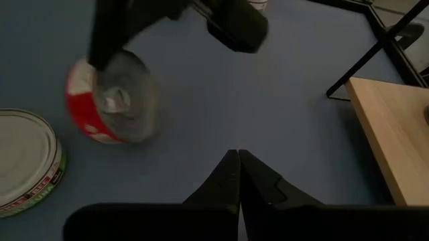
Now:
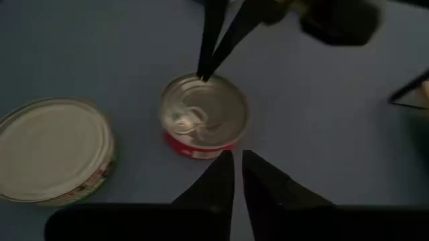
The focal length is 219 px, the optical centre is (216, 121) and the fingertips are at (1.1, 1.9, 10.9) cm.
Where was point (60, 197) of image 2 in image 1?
[4, 207]
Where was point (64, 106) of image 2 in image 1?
[6, 117]
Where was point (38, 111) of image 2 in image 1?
out of view
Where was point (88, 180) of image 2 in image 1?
[34, 188]
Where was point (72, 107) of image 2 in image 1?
[14, 118]
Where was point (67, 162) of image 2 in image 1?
[10, 172]
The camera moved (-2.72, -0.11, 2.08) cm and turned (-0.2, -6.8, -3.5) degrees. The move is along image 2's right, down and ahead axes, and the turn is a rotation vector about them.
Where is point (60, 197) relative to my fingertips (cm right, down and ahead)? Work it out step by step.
Match in image 1: (4, 207)
Lens distortion: small
With the camera's turn undone = (4, 207) rotated by (0.2, 6.8, 3.5) degrees = (45, 187)
Disparity in x = 45 - 60 = -15 px
Pixels from centre = 45 - 216 = -171 px
Depth = (focal length * move right - pixels from centre * move ahead) / disparity = (219 * (-2.72) - (-171) * 2.08) / (-15) = (-595.68 - (-355.68)) / (-15) = -240 / (-15) = 16.0 cm
Right of the camera ≈ -11.6 cm
Down from the camera ≈ 5.7 cm
From the fingertips = (right, down, depth) - fingertips = (-11.6, 5.7, 16.0) - (1.1, 1.9, 10.9) = (-12.7, 3.8, 5.1) cm
Would closing now pinch that exact spot? no
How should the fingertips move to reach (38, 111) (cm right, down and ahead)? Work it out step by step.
Match in image 1: out of view, so can't triangulate
Depth by eye ≈ 17.4 cm
Right of the camera ≈ -14.4 cm
Down from the camera ≈ -0.8 cm
From the fingertips = (right, down, depth) - fingertips = (-14.4, -0.8, 17.4) - (1.1, 1.9, 10.9) = (-15.5, -2.7, 6.5) cm
Would closing now pinch that exact spot? no
